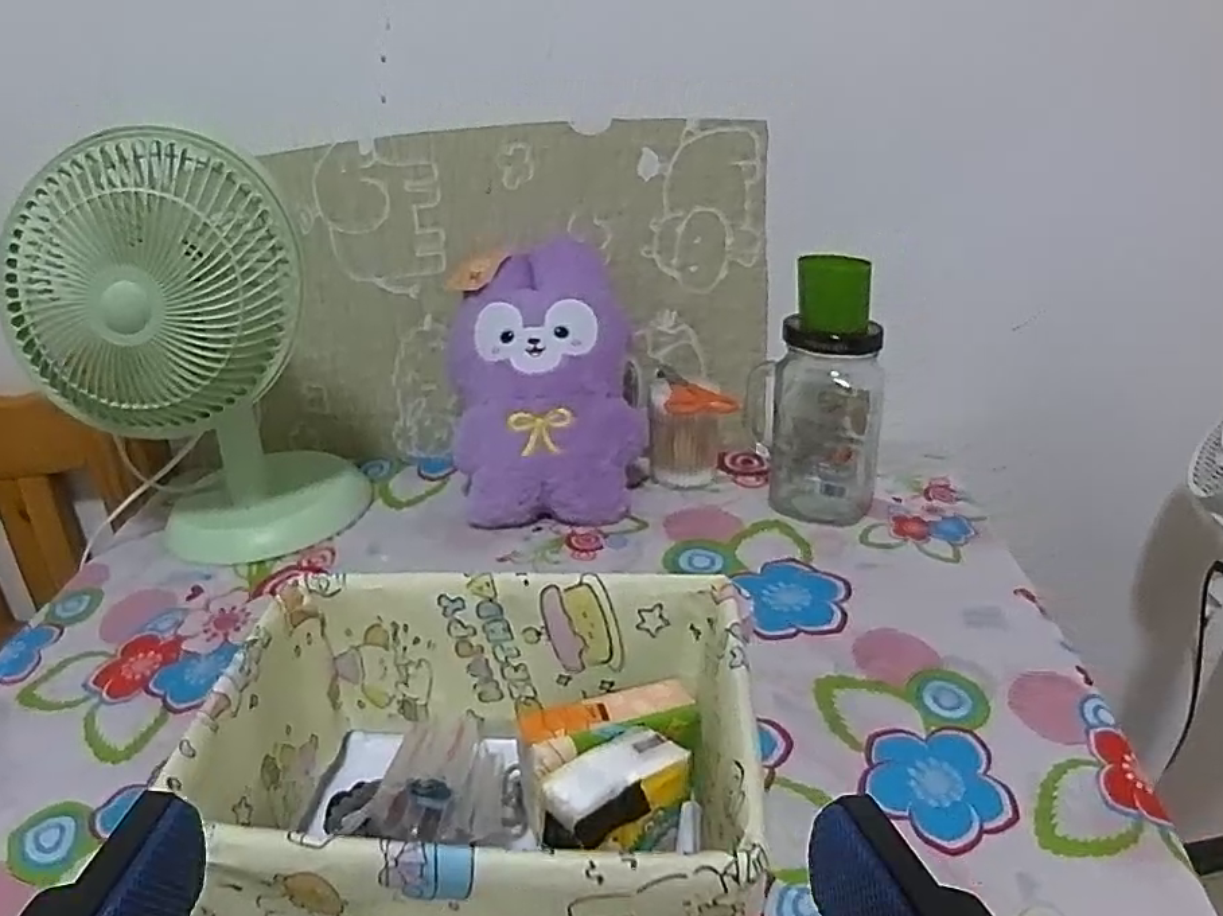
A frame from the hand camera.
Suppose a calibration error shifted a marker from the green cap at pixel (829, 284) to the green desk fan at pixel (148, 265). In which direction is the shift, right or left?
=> left
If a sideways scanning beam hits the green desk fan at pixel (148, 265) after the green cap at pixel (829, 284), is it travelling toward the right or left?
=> left
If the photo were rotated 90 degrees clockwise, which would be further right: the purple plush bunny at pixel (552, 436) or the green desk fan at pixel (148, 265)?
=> the green desk fan
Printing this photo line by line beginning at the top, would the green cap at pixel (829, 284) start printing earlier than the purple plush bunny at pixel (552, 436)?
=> yes
